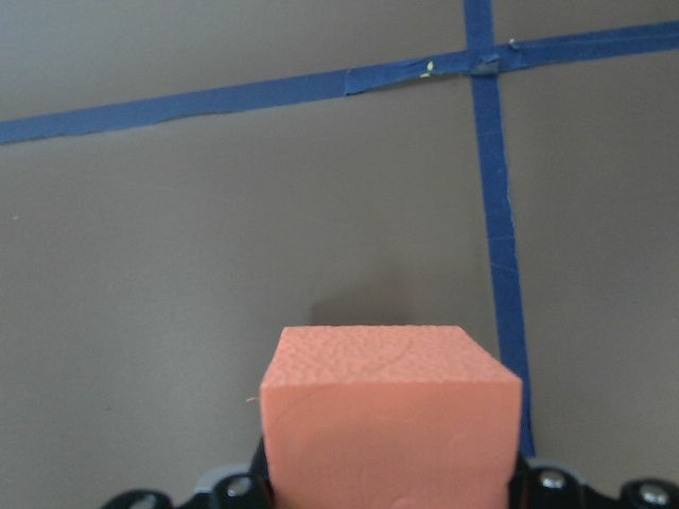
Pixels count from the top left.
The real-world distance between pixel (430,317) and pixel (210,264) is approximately 0.09m.
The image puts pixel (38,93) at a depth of 0.19m.
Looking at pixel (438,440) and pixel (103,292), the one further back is pixel (103,292).
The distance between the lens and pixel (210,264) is 0.19m.
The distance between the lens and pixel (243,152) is 0.19m.
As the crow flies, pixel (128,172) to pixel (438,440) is 0.15m.
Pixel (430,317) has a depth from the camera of 0.19m.
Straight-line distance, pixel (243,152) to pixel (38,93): 0.08m.
